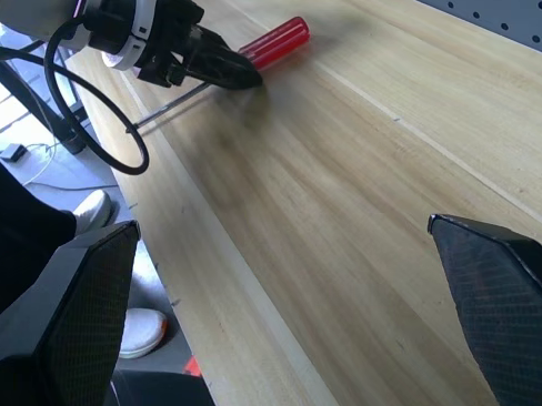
The estimated depth of pixel x=361, y=14 from the camera is 0.373m.
The estimated depth of pixel x=298, y=58 from the camera is 0.367m.
The estimated depth of pixel x=419, y=61 from the camera is 0.319m.
The estimated depth of pixel x=421, y=64 from the camera is 0.316m.
The estimated depth of pixel x=200, y=184 from the camera is 0.321m.
The estimated depth of pixel x=188, y=189 from the camera is 0.323m.
The direct distance between pixel x=307, y=182 and pixel x=188, y=189 works out to 0.092m.
Looking through the camera, pixel x=307, y=182 is about 0.288m away.
